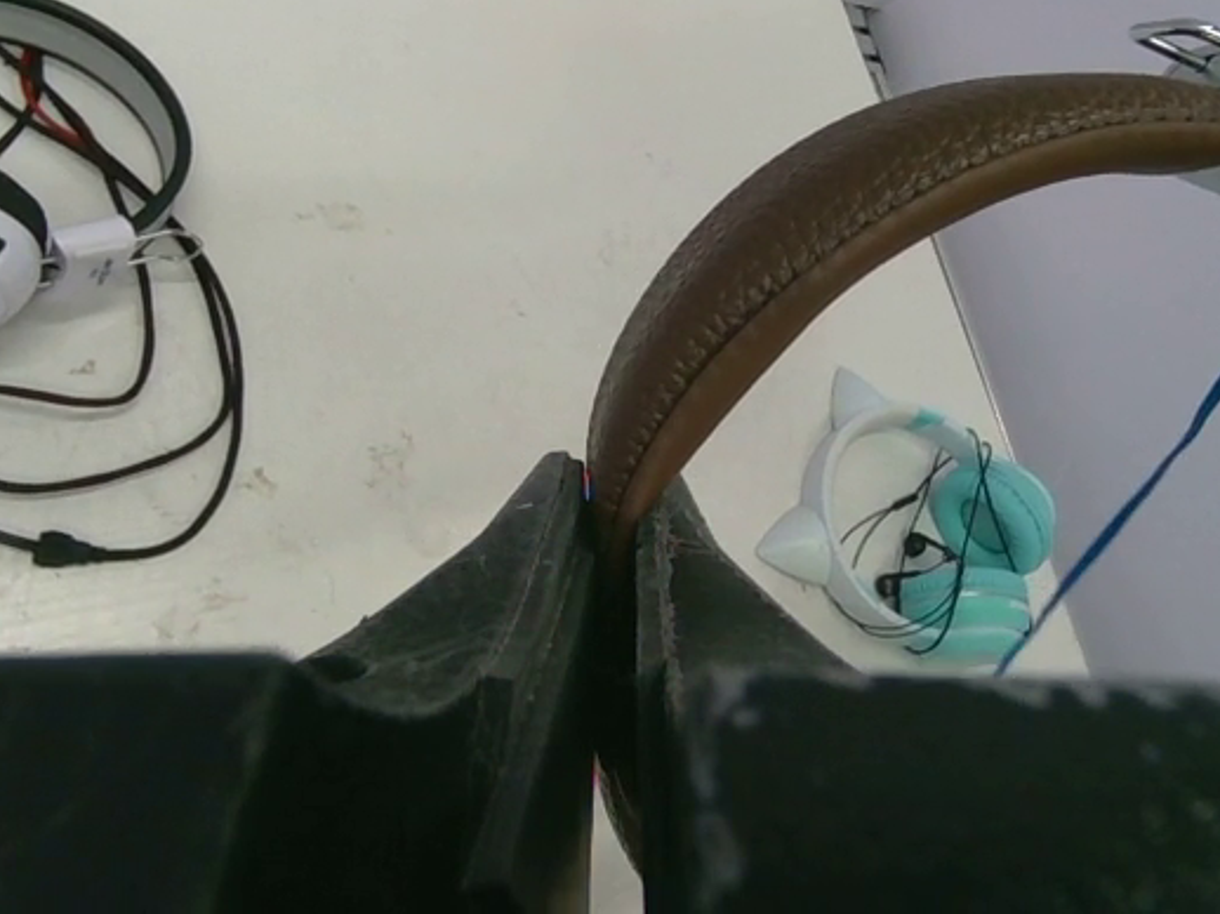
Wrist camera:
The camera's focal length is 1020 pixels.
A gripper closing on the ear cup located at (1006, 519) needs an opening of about 8.6 cm.
